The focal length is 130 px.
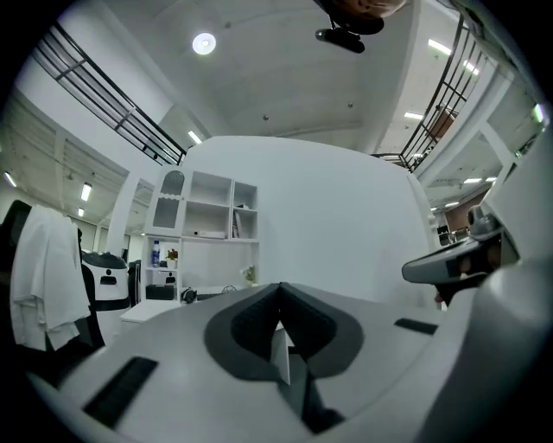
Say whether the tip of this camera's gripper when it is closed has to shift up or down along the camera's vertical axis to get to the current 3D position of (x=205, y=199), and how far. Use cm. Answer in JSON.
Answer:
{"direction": "up", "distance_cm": 29.0}

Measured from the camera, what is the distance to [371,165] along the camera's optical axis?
4.858 ft

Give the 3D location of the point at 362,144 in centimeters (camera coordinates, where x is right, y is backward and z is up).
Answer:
(427.2, -542.9, 392.5)

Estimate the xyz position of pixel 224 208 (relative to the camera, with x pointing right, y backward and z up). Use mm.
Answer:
(-508, -1163, 120)

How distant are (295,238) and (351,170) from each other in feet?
3.734

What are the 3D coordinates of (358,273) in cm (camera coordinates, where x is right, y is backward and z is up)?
(82.1, -117.5, -54.8)

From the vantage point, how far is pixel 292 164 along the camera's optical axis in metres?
1.732

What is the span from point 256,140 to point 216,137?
1.149m

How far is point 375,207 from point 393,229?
0.337 m

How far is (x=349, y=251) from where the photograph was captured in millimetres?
1261

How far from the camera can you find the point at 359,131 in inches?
196.11

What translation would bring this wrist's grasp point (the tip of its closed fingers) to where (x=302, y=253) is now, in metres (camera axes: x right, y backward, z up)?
(0.251, -1.252, -0.301)

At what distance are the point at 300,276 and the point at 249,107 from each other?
5.543m

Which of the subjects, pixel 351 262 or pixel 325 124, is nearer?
pixel 351 262

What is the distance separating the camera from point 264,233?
1526 millimetres

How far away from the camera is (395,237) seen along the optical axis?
3.877 feet

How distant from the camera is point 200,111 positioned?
9.510 feet

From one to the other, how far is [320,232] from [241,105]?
17.064ft

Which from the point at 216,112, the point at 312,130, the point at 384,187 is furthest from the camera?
the point at 312,130

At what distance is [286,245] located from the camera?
1.428 metres

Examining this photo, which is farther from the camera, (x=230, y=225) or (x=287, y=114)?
(x=287, y=114)

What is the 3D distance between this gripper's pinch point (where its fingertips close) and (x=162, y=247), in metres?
1.181

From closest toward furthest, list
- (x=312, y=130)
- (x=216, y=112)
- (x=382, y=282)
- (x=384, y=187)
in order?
(x=382, y=282) → (x=384, y=187) → (x=216, y=112) → (x=312, y=130)

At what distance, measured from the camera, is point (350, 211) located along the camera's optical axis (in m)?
1.377

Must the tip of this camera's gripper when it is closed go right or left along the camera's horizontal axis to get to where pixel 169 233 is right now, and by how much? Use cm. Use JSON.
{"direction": "left", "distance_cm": 83.7}

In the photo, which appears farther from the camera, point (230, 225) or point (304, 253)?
point (304, 253)

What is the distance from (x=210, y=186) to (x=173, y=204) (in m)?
0.514
